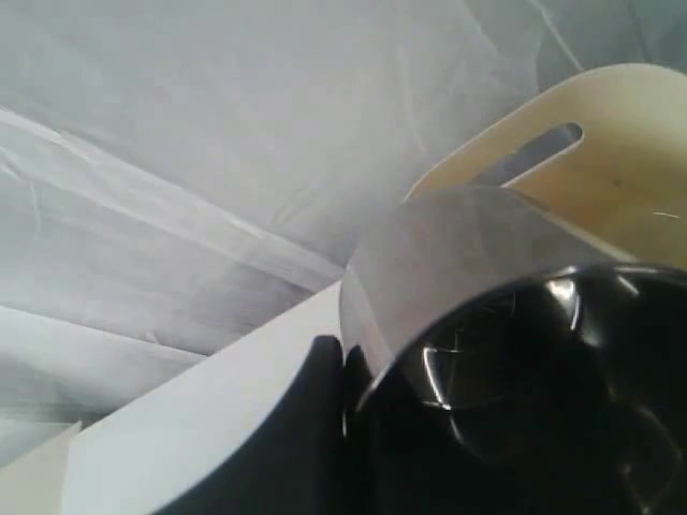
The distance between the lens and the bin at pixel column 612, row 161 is 12.9 in.
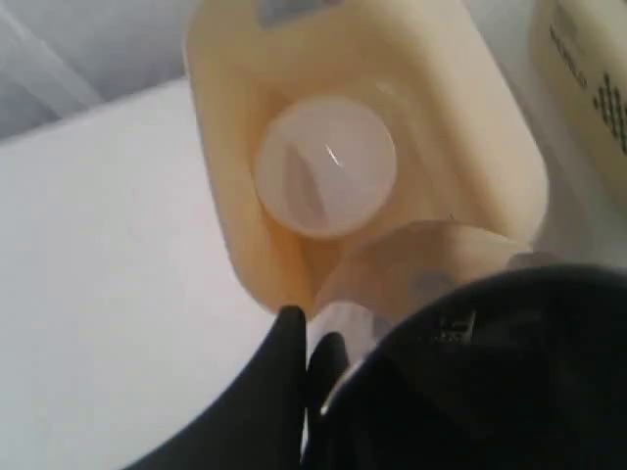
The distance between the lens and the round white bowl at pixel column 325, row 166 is 16.2 in.
